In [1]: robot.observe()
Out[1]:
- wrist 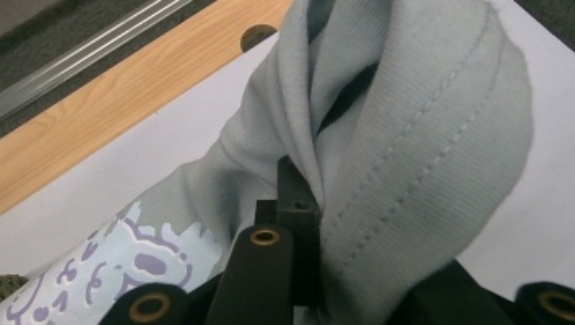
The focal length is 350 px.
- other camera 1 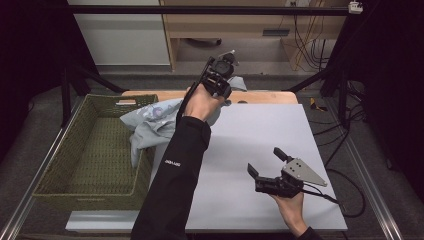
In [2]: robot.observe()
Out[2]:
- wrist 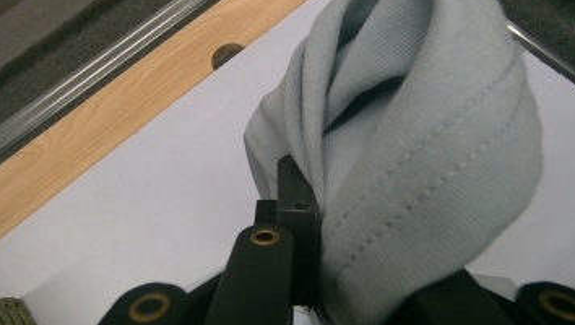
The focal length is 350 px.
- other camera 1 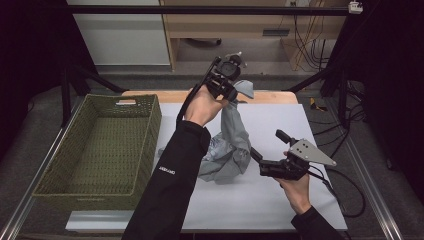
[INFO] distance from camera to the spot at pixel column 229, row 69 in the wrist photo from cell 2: 42.3 cm
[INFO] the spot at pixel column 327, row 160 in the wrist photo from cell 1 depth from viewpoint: 9.1 cm
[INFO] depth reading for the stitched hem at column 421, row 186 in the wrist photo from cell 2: 6.3 cm
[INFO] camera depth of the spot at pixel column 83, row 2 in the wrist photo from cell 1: 120.2 cm
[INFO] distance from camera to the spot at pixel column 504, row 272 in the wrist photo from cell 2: 33.6 cm
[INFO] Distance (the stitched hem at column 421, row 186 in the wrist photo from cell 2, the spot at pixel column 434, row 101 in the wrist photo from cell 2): 1.5 cm
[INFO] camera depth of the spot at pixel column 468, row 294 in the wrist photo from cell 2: 6.1 cm
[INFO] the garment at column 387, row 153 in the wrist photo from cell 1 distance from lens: 6.5 cm
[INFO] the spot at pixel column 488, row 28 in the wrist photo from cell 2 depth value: 6.5 cm
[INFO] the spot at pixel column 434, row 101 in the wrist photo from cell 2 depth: 6.2 cm
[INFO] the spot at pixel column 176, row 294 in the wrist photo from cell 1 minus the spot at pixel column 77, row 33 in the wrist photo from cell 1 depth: -110.9 cm
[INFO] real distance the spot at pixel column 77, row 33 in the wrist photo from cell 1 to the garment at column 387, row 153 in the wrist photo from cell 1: 139.8 cm
